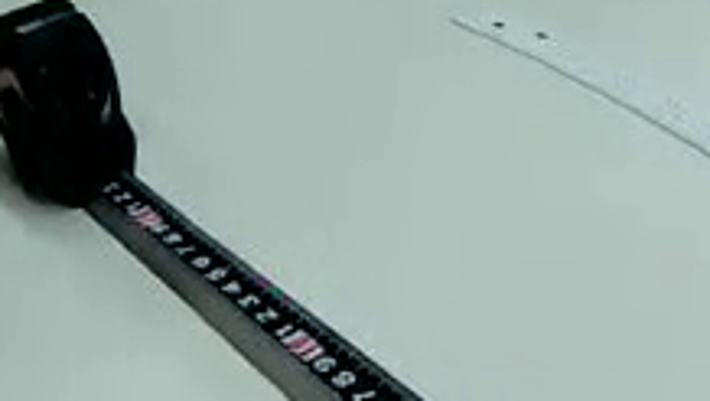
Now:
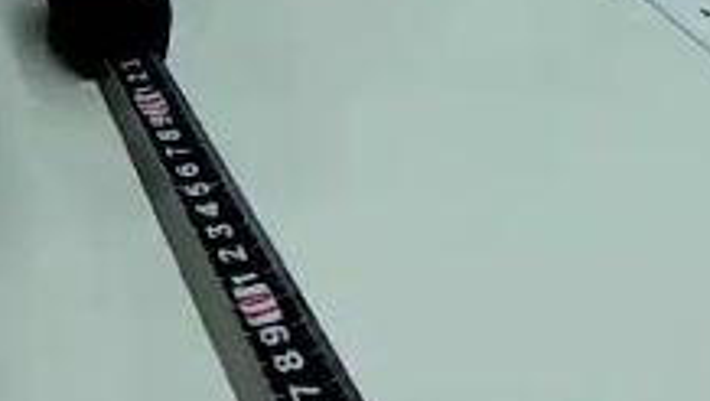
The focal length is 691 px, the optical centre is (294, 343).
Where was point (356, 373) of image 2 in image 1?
[397, 374]
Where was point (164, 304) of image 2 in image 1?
[221, 368]
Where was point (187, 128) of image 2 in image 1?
[184, 229]
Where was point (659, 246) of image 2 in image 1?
[565, 231]
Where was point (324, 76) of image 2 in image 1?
[268, 167]
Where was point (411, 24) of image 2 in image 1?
[317, 108]
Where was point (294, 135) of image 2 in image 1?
[266, 218]
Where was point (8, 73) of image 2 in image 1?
out of view
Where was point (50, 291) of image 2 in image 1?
[122, 382]
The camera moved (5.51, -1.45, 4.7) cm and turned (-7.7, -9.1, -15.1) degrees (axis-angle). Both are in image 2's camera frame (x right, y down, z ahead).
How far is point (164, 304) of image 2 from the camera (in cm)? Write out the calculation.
Same point in image 1: (221, 368)
Lens distortion: small
Corrected for the turn = (221, 368) rotated by (7.7, 9.1, 15.1) degrees = (338, 270)
Disparity in x = 338 − 164 = 174 px
Pixels from centre = 338 − 294 = 44 px
Depth = (focal length × move right − pixels from centre × move ahead) / disparity = (691 × 5.51 − 44 × 4.7) / 174 = (3807.41 − 206.8) / 174 = 3600.61 / 174 = 20.7 cm
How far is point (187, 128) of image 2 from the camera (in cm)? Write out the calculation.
Same point in image 1: (184, 229)
Lens distortion: too large to triangulate
Depth ≈ 23.4 cm
